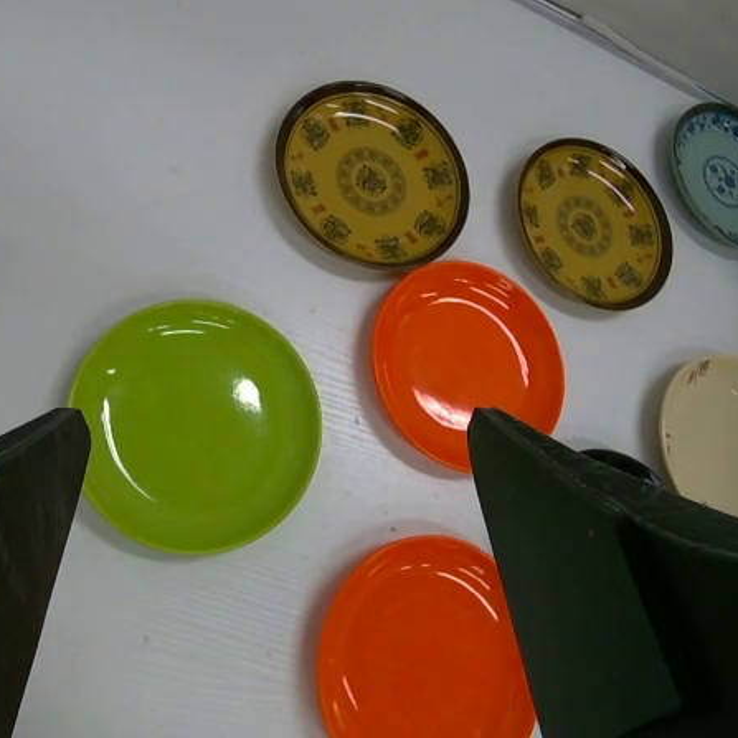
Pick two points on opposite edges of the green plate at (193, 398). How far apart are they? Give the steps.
Real size ≈ 14.8 cm
Opposite edges: (177, 302), (219, 550)
Size in the image = √((219 − 177)² + (550 − 302)²) = 252 px
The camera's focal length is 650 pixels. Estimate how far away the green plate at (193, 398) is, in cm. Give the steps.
Distance = focal length × real size ÷ size in the image = 650 × 14.8 ÷ 252 = 38.2 cm
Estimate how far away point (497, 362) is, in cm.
46.4
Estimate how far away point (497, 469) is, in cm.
13.2
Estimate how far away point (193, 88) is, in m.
0.45
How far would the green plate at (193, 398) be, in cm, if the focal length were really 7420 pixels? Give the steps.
Distance = focal length × real size ÷ size in the image = 7420 × 14.8 ÷ 252 = 435.8 cm
